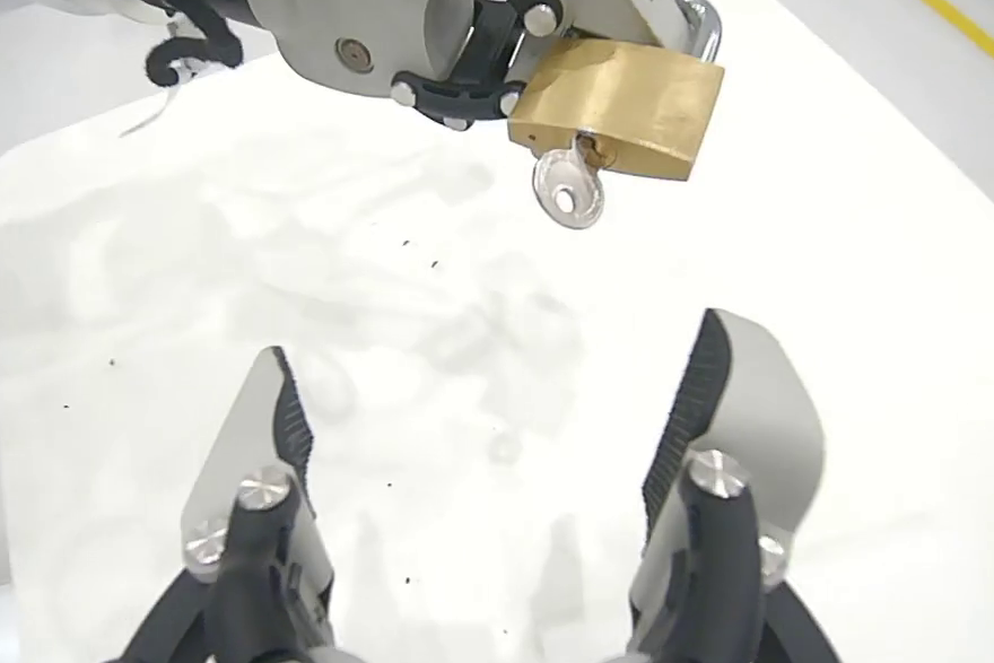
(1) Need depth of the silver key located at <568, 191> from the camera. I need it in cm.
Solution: About 13.2 cm.
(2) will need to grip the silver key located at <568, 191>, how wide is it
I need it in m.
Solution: About 0.016 m.
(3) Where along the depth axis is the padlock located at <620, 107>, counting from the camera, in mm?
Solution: About 127 mm.
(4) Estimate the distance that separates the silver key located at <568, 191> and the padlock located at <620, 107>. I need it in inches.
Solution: About 0.9 in.
